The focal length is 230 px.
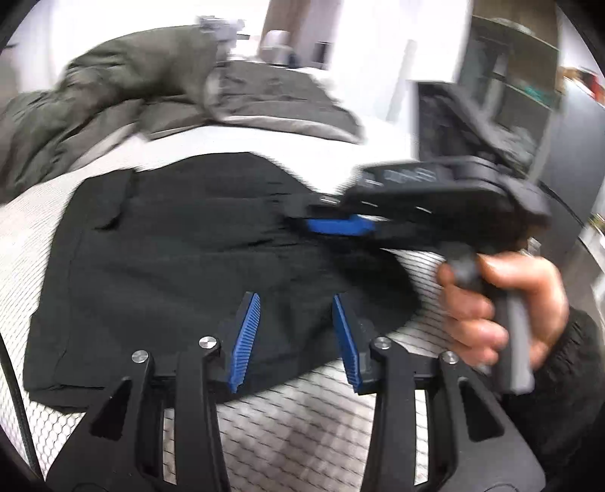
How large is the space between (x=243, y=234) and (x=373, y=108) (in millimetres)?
2741

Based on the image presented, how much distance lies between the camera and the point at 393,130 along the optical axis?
961 mm

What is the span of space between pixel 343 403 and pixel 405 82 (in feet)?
9.266

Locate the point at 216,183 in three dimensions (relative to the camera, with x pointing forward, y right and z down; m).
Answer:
(0.242, -0.089, -0.062)

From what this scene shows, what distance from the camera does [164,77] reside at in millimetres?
494

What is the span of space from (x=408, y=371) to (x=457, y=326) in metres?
0.100

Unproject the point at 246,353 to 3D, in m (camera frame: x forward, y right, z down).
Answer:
(0.090, -0.022, 0.049)

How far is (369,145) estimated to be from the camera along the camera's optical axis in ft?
2.203

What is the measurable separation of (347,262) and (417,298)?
7.7 cm

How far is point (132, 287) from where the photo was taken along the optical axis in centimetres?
13.4

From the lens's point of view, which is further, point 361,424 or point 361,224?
point 361,224

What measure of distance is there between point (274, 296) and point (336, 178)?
31.5 cm

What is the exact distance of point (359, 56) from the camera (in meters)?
1.818

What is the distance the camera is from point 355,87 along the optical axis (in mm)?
2095

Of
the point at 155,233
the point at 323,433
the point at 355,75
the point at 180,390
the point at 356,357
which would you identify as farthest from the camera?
the point at 355,75

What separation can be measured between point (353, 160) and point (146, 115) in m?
0.578

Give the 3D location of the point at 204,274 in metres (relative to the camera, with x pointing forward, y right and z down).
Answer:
(0.161, -0.068, 0.026)

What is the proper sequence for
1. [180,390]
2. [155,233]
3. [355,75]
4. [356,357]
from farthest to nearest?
[355,75] > [155,233] > [356,357] > [180,390]

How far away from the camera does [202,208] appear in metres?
0.200

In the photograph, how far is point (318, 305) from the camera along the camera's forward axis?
0.558 ft

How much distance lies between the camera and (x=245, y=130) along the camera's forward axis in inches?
23.07

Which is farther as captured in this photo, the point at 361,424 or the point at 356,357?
the point at 361,424

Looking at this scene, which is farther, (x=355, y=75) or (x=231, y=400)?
(x=355, y=75)
